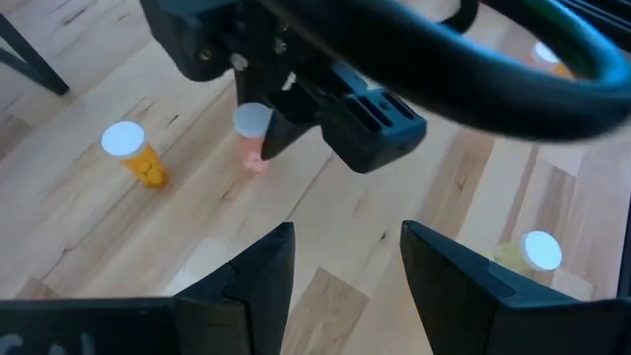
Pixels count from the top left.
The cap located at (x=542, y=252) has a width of 27mm.
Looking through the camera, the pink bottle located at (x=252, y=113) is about 217mm away.
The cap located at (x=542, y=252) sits 213mm from the camera.
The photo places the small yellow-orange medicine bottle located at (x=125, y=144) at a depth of 210mm.
